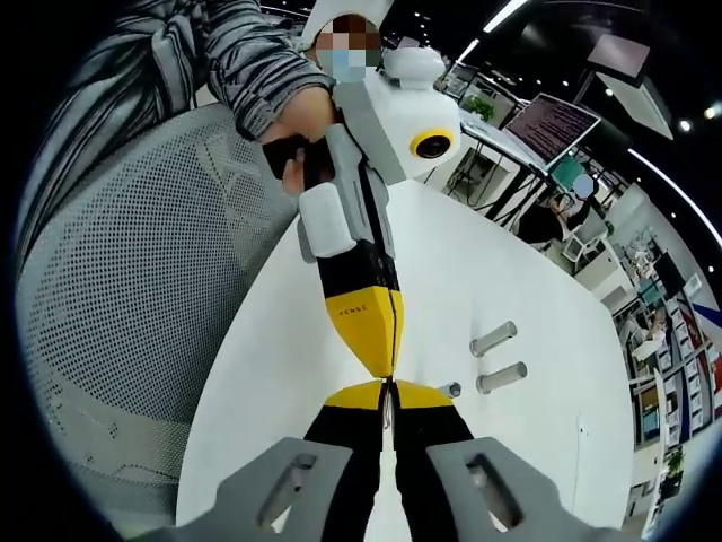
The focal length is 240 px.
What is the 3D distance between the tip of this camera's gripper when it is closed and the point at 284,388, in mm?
106

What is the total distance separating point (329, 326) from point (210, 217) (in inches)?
6.40

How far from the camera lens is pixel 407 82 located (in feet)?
0.332

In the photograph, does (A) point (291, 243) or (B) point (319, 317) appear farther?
(A) point (291, 243)

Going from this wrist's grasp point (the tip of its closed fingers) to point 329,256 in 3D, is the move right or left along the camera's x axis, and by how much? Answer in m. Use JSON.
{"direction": "left", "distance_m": 0.024}

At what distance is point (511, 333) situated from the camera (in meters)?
0.230

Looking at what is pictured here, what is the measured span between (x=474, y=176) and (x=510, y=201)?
0.583 metres

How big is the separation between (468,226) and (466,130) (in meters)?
0.214

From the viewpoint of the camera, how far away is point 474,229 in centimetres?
45.8

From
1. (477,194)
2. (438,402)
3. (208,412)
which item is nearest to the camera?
(438,402)

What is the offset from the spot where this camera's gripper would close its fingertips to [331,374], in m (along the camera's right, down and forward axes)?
(-0.045, 0.029, 0.079)

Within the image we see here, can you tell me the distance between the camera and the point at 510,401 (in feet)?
0.819

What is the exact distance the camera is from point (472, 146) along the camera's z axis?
1.558 meters

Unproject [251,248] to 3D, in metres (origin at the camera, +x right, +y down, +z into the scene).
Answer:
(-0.146, -0.032, 0.252)

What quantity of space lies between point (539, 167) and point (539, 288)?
0.293 meters

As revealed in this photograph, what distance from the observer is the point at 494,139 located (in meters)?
0.425

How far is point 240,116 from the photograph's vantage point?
12.3 centimetres

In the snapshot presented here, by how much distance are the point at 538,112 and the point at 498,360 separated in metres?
0.757

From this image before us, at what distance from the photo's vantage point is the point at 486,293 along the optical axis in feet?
1.163

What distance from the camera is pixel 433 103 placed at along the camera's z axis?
0.336ft

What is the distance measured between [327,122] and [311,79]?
46 millimetres

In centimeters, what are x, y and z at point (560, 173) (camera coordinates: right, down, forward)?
(130.4, -72.4, 119.1)

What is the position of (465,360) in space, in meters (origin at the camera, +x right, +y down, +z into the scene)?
(0.110, 0.104, 0.265)

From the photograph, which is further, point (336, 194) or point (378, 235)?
point (378, 235)

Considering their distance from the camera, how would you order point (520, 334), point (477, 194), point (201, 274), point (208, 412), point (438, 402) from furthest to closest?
point (477, 194)
point (520, 334)
point (201, 274)
point (208, 412)
point (438, 402)

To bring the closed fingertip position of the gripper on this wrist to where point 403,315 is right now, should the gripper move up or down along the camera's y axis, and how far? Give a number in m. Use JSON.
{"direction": "up", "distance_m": 0.038}

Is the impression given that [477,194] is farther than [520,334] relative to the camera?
Yes
